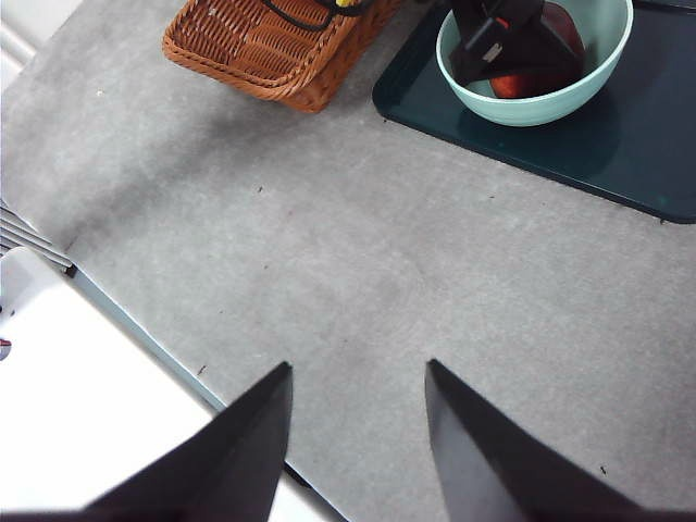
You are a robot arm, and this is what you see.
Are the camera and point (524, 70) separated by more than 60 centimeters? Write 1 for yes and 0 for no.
0
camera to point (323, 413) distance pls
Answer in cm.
32.5
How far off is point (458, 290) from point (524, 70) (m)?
0.151
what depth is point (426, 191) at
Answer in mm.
365
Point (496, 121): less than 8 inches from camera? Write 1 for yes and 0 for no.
0
